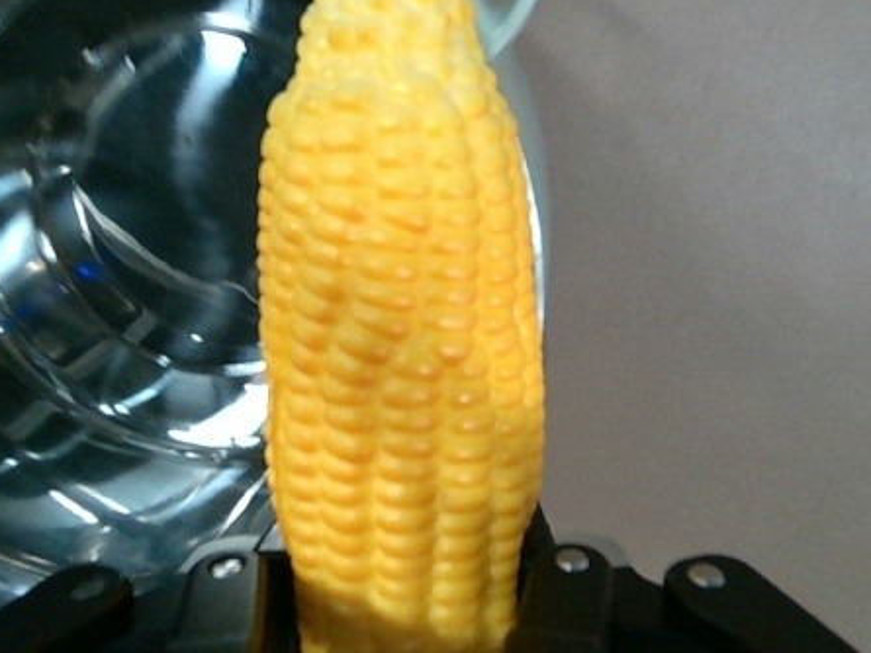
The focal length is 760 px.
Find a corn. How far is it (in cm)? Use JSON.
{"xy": [400, 333], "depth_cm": 10.0}
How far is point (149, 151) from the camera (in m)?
0.275
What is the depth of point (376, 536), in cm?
10.8
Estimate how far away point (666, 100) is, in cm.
30.1
